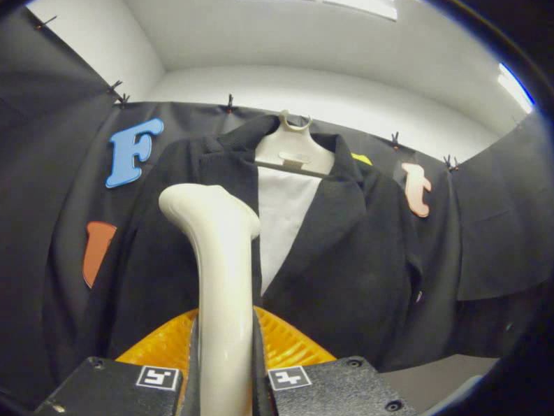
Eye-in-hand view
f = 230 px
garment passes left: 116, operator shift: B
The jacket at pixel <335, 264> vs the spot at pixel <218, 292>: is the first one nearer the camera? Reply YES or NO.
NO.
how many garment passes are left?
There are 116 garment passes left.
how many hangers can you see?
There is one hanger.
I'd like to know the distance between the spot at pixel <218, 292> and the white panel at pixel <285, 215>.
162 mm.
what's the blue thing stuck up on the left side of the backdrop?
A letter F
Tell me the distance between the jacket at pixel <335, 264> and the point at <47, 267>.
906 mm.
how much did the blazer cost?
Can't tell the blazer's price from the photo.
